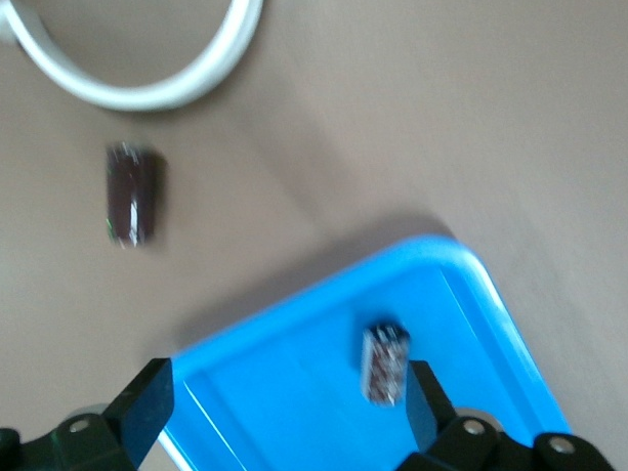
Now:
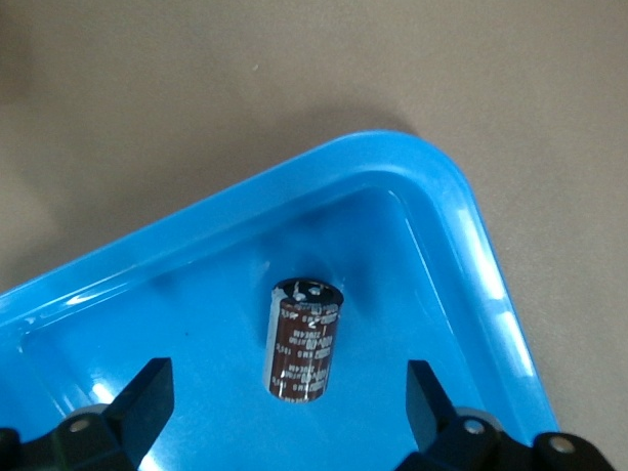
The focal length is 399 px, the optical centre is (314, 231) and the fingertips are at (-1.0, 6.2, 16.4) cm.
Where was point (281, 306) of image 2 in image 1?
[371, 342]
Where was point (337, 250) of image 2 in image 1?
[403, 305]
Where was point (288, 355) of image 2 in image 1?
[378, 372]
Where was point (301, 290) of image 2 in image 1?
[382, 331]
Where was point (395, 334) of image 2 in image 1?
[446, 355]
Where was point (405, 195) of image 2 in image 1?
[444, 269]
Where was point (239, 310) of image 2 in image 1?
[340, 347]
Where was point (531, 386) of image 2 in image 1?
[540, 389]
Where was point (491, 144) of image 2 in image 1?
[495, 230]
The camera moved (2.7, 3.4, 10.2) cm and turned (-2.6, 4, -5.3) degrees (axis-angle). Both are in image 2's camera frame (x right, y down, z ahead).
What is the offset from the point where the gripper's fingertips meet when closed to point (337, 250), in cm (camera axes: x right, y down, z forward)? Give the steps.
Same point in image 1: (403, 305)
Lens distortion: small
Without the rotation = (403, 305) rotated by (2.6, -4, 5.3) degrees = (367, 292)
Parallax in y = 292 - 250 = 42 px
Pixels from centre = 292 - 231 = 61 px
Depth = (focal length * move down - pixels from centre * move ahead) / parallax = (399 * 3.4 - 61 * 10.2) / 42 = (1356.6 - 622.2) / 42 = 734.4 / 42 = 17.5 cm
Right of the camera = (x - centre x) * depth / focal length = (337 - 314) * 17.5 / 399 = 1.0 cm
Down from the camera = (y - centre y) * depth / focal length = (250 - 231) * 17.5 / 399 = 0.8 cm
Offset = (right, down, depth) - fingertips = (1.0, 0.8, 17.5) - (-1.0, 6.2, 16.4) = (2.0, -5.4, 1.1) cm
Would closing now pinch that exact spot? no
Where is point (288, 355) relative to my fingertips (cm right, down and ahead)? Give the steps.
Same point in image 1: (378, 372)
Lens distortion: small
Without the rotation = (378, 372) rotated by (2.6, -4, 5.3) degrees = (337, 355)
Parallax in x = 337 - 288 = 49 px
Pixels from centre = 337 - 314 = 23 px
Depth = (focal length * move right - pixels from centre * move ahead) / parallax = (399 * 2.7 - 23 * 10.2) / 49 = (1077.3 - 234.6) / 49 = 842.7 / 49 = 17.2 cm
Right of the camera = (x - centre x) * depth / focal length = (288 - 314) * 17.2 / 399 = -1.1 cm
Down from the camera = (y - centre y) * depth / focal length = (355 - 231) * 17.2 / 399 = 5.3 cm
Offset = (right, down, depth) - fingertips = (-1.1, 5.3, 17.2) - (-1.0, 6.2, 16.4) = (-0.1, -0.9, 0.8) cm
Would closing now pinch that exact spot? maybe
